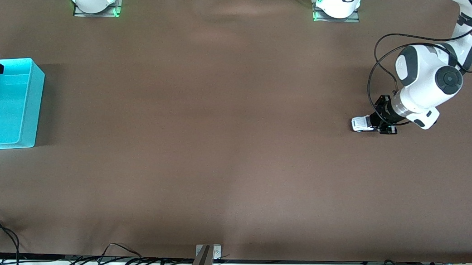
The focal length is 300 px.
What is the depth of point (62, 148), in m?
1.067
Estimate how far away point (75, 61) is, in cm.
118.2
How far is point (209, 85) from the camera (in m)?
1.147
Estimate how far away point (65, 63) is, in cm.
118.1
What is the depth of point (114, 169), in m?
1.045
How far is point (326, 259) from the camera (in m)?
0.952
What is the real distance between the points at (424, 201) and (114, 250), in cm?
105.4
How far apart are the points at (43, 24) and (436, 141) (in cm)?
160.9
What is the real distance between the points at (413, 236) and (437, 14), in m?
0.924
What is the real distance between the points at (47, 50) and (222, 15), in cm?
73.2
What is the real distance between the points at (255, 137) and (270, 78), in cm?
24.7
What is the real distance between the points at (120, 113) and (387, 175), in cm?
99.0
